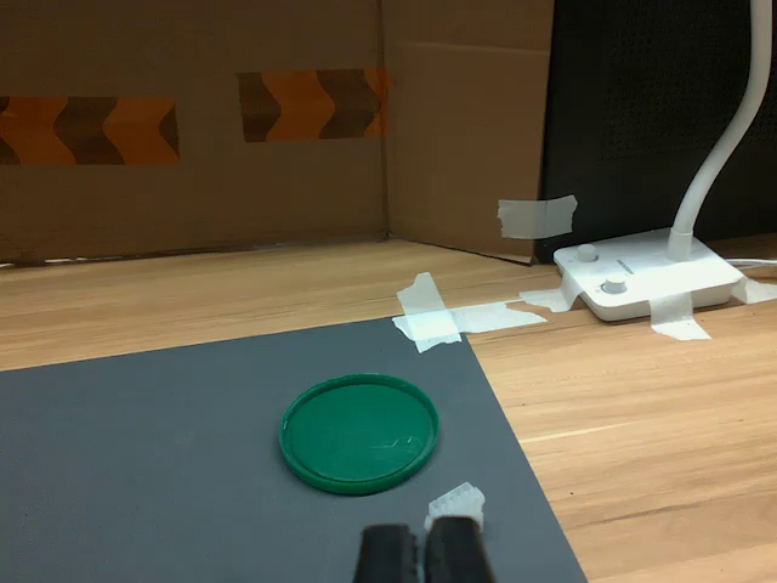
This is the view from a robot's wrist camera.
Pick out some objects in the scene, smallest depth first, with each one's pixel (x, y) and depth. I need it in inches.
1. green plastic lid: [356, 434], 15.6 in
2. white masking tape: [671, 316], 19.0 in
3. black panel: [640, 91], 19.3 in
4. white desk lamp: [617, 278], 19.3 in
5. white masking tape: [426, 321], 19.5 in
6. white masking tape: [748, 290], 20.2 in
7. white masking tape: [561, 299], 20.2 in
8. brown cardboard box: [124, 124], 21.0 in
9. white masking tape: [520, 219], 21.3 in

